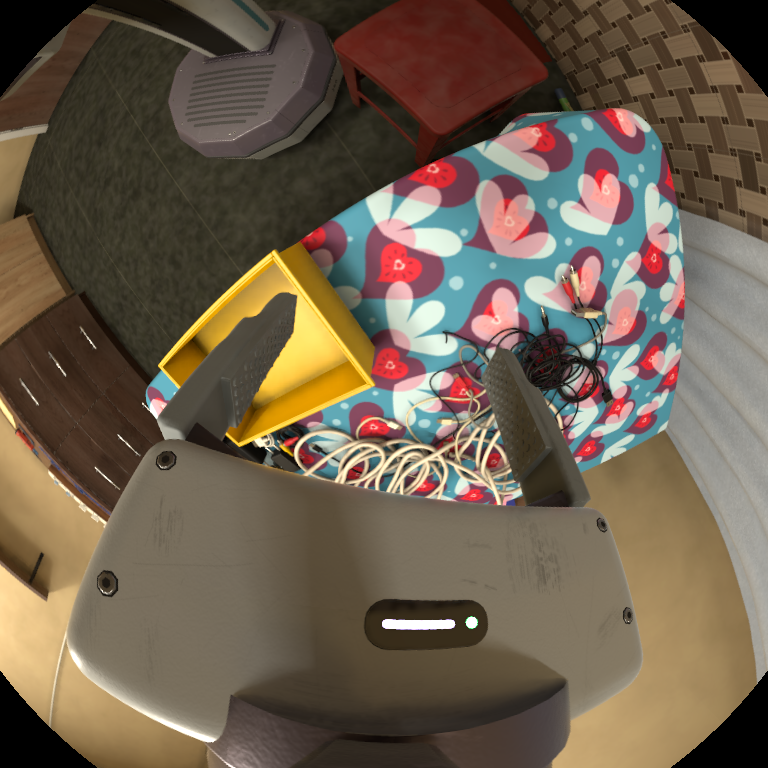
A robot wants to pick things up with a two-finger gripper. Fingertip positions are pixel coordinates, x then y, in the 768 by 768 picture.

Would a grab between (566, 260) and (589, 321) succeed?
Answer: Yes

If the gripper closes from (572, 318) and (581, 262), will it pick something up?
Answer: Yes

